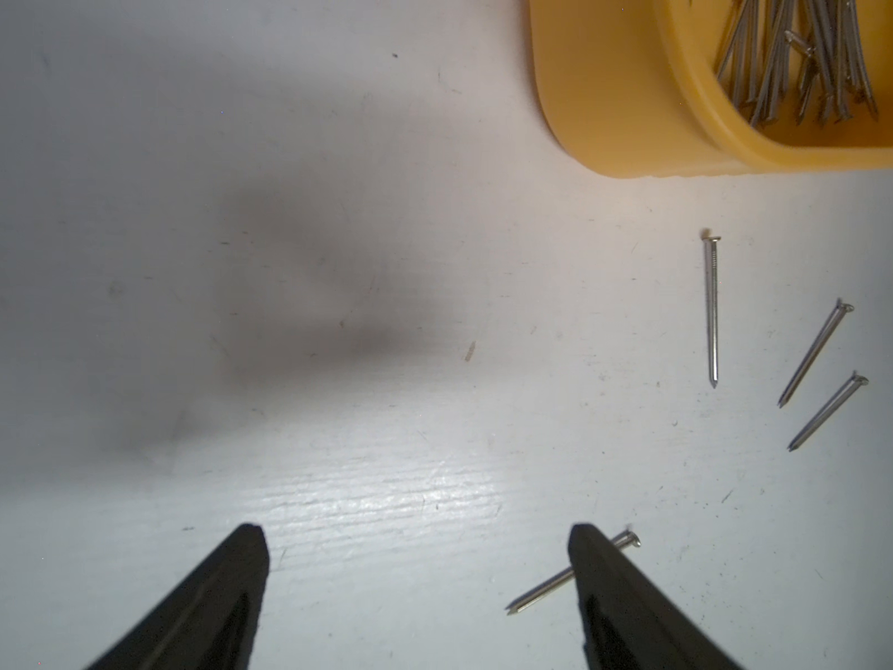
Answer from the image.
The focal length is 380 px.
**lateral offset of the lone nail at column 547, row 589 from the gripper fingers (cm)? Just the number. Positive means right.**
5.9

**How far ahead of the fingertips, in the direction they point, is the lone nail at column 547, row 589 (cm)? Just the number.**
4.3

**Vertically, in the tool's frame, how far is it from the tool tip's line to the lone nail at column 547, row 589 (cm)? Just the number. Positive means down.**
9.4

